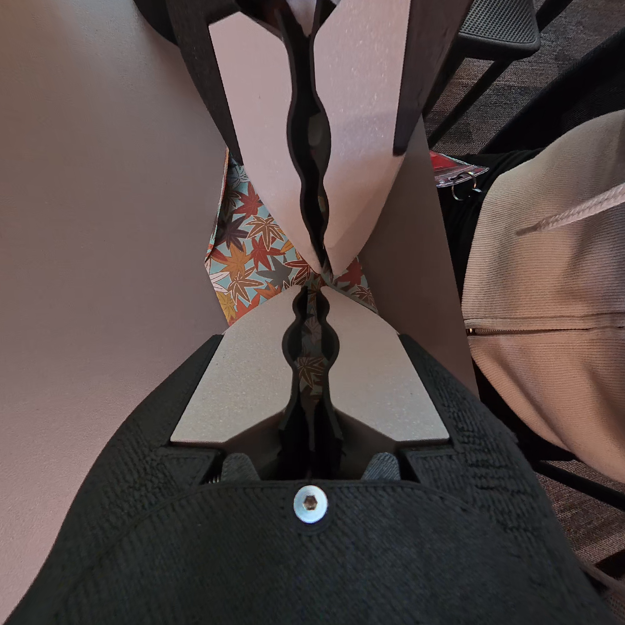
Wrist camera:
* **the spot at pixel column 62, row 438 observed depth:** 12.0 centimetres
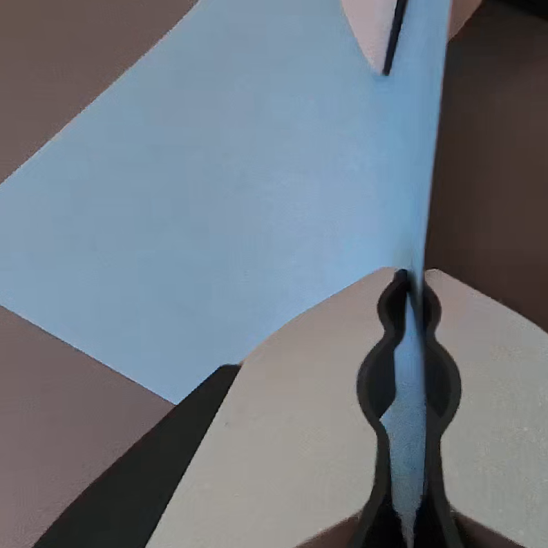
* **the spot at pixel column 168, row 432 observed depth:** 8.7 centimetres
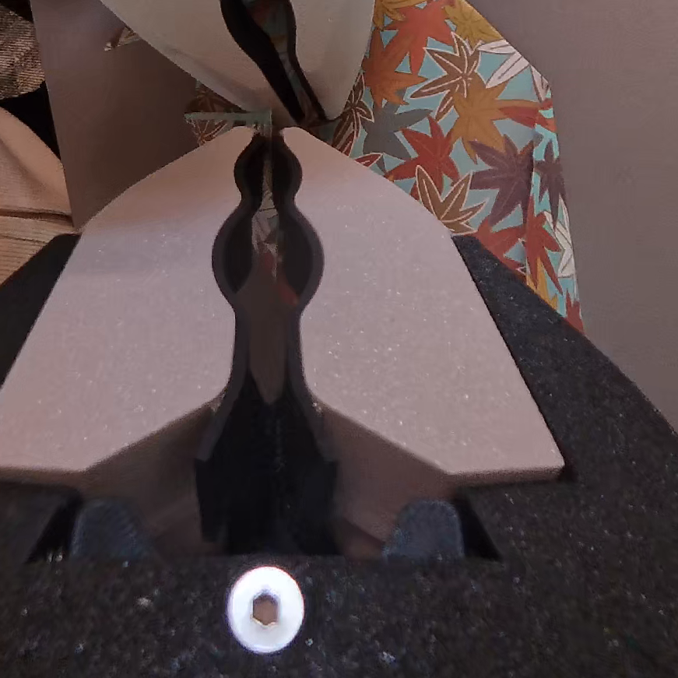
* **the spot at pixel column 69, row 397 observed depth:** 7.2 centimetres
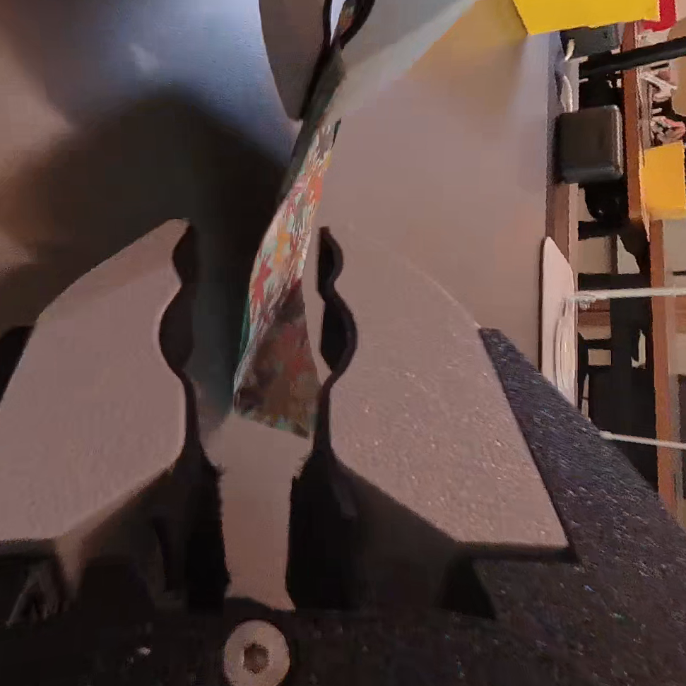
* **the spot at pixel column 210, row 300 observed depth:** 17.2 centimetres
